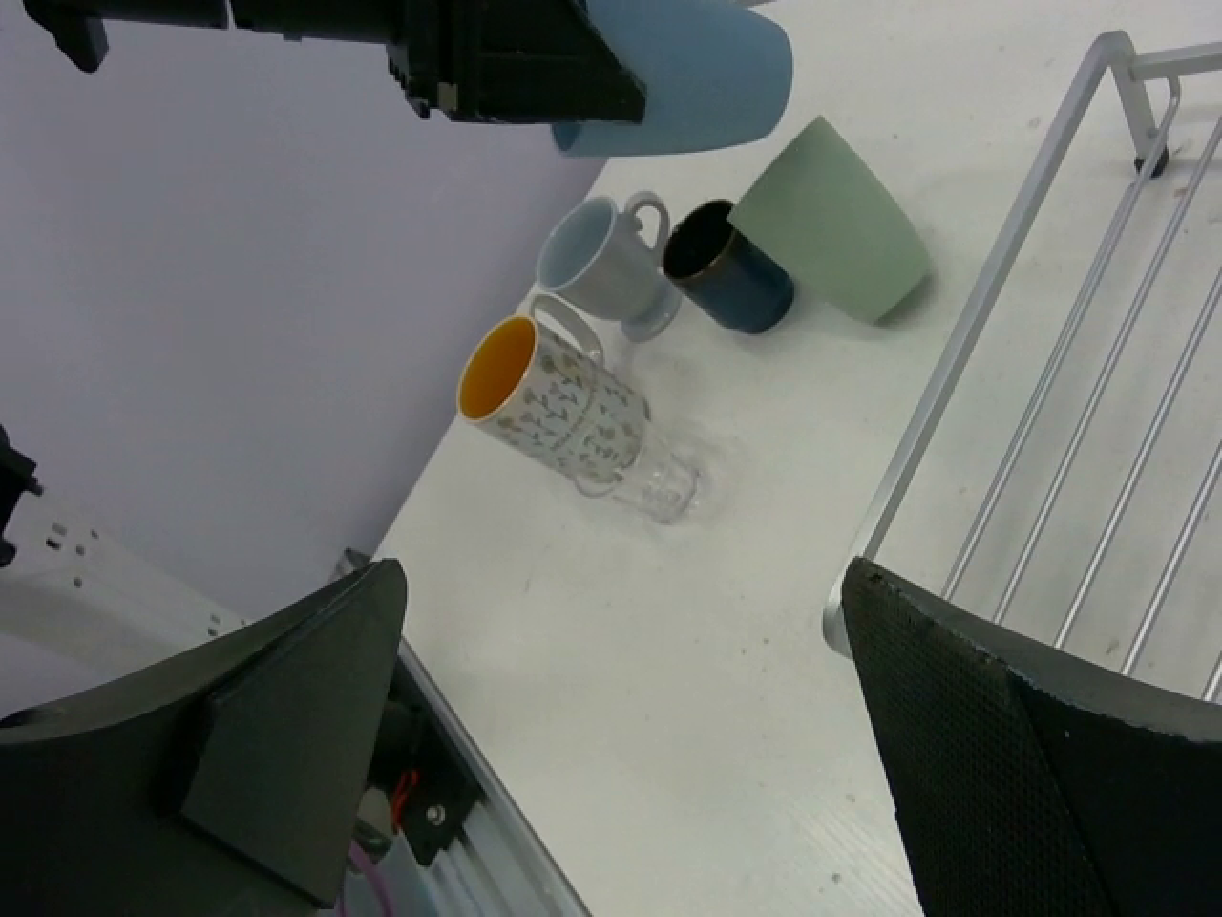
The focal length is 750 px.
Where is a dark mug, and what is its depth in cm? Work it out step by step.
Location: (711, 258)
Edges: (682, 223), (779, 320)
Size in the image = √((779 − 682)² + (320 − 223)²) = 137 px
True size ≈ 9.5 cm
Depth = focal length × true size / size in the image = 750 × 9.5 / 137 = 52.0 cm
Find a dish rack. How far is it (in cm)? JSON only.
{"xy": [1096, 602], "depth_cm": 32.2}
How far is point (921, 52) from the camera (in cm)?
54.4
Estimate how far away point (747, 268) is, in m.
0.487
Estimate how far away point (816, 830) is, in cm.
36.4
